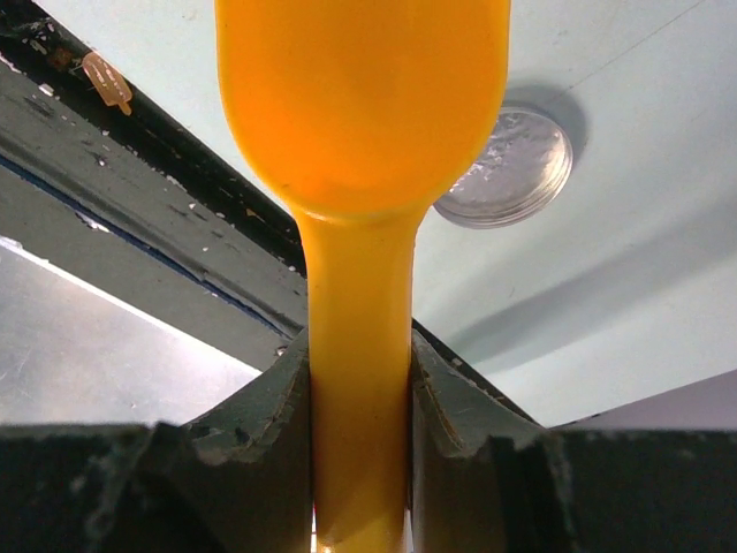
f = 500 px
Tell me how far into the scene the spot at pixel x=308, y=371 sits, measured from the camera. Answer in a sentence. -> The distance between the camera and the spot at pixel x=308, y=371 comes out to 10.9 centimeters.
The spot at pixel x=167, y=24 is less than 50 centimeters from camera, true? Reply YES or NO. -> YES
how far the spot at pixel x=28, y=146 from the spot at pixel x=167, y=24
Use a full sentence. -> Measured point to point, the spot at pixel x=28, y=146 and the spot at pixel x=167, y=24 are 11.2 centimeters apart.
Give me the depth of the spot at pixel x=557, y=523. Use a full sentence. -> From the lens, the spot at pixel x=557, y=523 is about 3.2 centimeters away.
